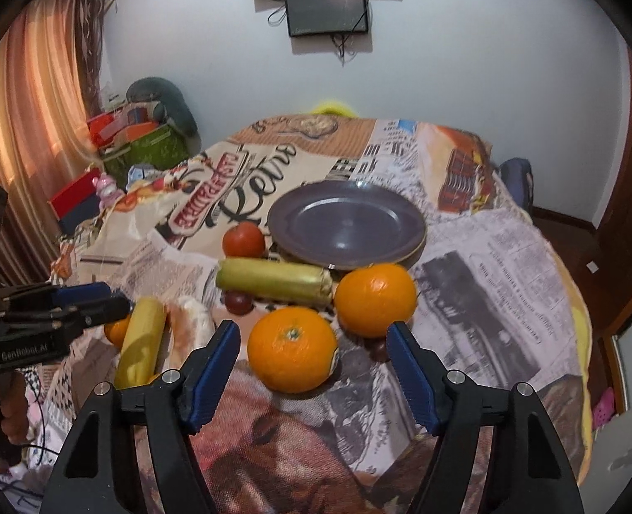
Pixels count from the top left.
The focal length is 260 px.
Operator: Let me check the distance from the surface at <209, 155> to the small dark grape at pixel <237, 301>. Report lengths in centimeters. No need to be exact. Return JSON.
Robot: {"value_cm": 39}
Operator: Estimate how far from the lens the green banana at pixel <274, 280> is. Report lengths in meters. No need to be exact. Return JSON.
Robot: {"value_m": 0.22}
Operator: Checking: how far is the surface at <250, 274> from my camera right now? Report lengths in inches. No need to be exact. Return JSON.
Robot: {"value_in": 9}
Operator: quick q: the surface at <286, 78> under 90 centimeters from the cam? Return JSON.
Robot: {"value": false}
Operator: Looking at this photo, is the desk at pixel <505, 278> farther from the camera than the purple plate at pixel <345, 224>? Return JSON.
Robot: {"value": false}
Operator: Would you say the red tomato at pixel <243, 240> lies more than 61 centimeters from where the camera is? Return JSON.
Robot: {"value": false}
